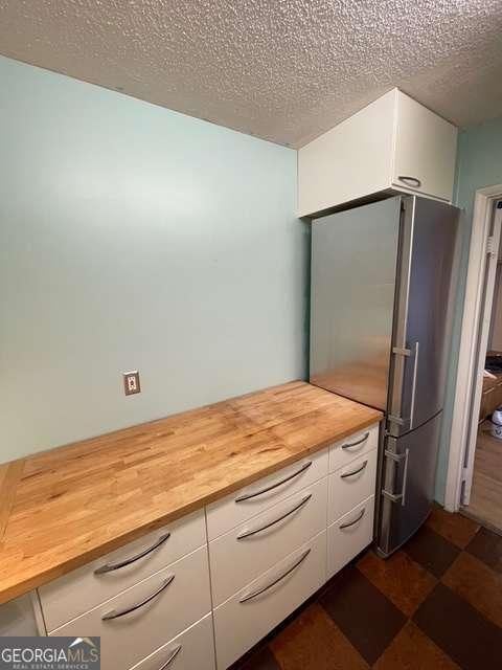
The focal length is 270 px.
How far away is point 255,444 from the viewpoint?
1.08m

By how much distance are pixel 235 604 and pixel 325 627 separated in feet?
1.75

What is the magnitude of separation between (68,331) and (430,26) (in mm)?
1651

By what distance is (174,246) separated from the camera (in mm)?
1272

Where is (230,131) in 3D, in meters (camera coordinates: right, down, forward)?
(-0.11, -1.05, 1.38)

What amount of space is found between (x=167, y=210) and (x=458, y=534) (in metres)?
2.41

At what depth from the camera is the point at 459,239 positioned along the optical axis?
144cm

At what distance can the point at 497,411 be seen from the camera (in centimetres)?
261

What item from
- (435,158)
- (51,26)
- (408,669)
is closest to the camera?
(51,26)

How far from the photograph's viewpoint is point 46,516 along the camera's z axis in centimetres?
76

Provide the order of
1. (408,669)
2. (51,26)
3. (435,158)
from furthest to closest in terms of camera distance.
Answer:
(435,158)
(408,669)
(51,26)

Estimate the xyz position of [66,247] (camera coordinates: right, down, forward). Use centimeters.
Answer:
(-73, -34, 104)

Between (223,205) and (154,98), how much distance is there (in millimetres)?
499

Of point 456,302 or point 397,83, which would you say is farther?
point 456,302

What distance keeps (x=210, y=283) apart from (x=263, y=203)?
0.57 m

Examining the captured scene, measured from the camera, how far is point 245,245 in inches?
58.5

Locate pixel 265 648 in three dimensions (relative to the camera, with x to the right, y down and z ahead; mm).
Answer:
(58, 1295, 1098)

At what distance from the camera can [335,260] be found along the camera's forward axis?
4.84ft

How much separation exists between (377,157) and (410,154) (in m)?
0.16

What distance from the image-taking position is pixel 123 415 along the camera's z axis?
1.23m

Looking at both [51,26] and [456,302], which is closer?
[51,26]

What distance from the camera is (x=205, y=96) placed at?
1.14 metres

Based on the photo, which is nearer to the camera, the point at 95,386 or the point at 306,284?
the point at 95,386
